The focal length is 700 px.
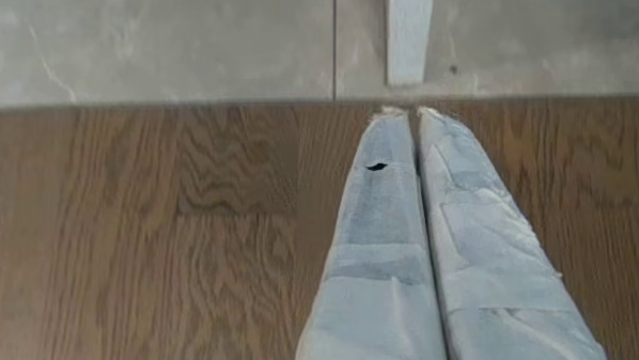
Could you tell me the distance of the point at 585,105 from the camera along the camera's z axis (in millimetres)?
774

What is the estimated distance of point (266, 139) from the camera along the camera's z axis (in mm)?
788

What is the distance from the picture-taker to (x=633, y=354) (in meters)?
0.677

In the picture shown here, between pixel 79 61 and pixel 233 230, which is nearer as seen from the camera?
pixel 233 230

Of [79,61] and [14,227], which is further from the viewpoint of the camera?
[79,61]

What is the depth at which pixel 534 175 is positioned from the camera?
0.750 meters

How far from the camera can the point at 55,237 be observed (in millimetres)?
762

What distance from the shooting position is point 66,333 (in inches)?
28.50

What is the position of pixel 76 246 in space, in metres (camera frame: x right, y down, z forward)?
(-0.261, 0.072, 0.757)

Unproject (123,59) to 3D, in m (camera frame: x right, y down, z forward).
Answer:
(-0.235, -0.144, 0.839)

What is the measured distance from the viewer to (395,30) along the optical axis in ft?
2.266

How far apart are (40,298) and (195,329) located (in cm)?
17.0

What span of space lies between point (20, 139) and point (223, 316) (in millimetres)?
320

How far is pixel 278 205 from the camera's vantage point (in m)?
0.758

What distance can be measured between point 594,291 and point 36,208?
60.3 centimetres

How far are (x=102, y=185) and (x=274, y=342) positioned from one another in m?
0.262

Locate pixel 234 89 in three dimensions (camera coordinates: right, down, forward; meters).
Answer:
(-0.099, -0.105, 0.815)

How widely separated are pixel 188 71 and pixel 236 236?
215 mm

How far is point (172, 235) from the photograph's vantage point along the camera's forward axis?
754 millimetres

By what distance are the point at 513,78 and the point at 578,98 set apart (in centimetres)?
7.7

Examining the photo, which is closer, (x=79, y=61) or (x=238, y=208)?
(x=238, y=208)
